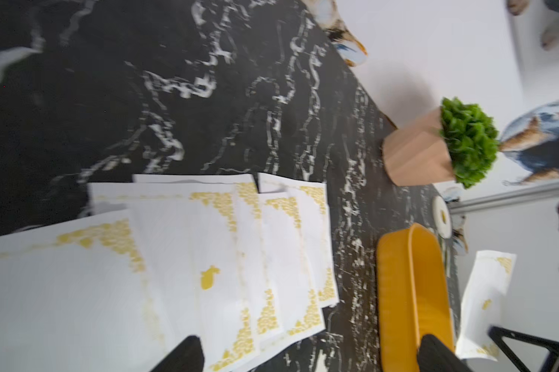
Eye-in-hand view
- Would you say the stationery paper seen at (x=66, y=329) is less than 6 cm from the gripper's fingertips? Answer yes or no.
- No.
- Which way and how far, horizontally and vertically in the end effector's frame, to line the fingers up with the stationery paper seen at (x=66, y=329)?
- Left 13.9 cm; down 3.4 cm.
